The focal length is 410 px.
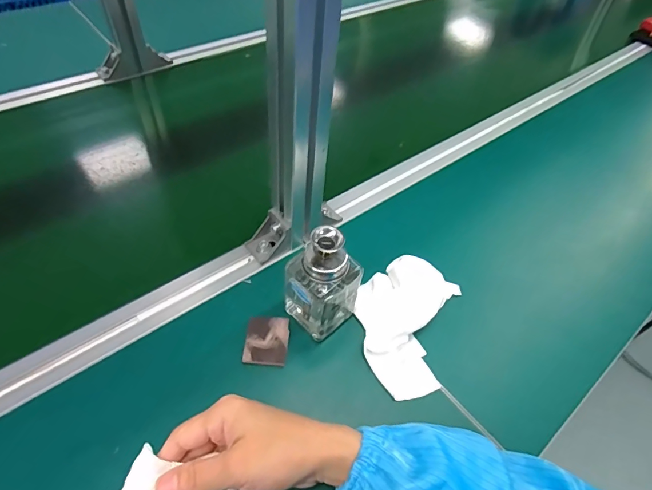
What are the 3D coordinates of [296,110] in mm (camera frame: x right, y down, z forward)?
(-24, -108, 330)

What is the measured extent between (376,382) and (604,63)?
2.817 ft

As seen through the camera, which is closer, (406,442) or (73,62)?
(406,442)

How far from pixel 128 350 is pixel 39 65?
97.3 centimetres

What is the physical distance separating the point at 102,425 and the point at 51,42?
3.280 ft

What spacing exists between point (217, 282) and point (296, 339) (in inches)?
4.19

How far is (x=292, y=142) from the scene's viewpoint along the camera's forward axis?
35.7 cm

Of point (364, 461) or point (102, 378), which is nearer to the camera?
point (364, 461)

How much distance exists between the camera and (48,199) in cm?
50.6

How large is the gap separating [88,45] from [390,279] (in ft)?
3.430

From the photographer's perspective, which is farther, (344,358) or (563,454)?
(563,454)

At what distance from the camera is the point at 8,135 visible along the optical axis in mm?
545

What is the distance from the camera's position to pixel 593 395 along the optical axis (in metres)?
1.163

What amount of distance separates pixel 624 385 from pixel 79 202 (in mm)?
1349

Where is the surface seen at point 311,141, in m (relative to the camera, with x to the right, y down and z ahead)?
(-0.012, -0.092, 0.364)

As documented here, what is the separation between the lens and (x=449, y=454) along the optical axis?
0.284 m

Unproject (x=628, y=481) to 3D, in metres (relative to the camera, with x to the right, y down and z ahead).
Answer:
(0.786, 0.613, 1.066)

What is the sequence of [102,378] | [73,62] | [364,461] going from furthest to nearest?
[73,62] > [102,378] > [364,461]

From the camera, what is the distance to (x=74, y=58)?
3.413ft

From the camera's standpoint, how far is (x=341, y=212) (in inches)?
19.99

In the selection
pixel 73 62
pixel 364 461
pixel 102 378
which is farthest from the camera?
pixel 73 62

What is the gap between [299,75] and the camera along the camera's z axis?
0.309 m

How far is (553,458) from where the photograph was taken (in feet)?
3.787
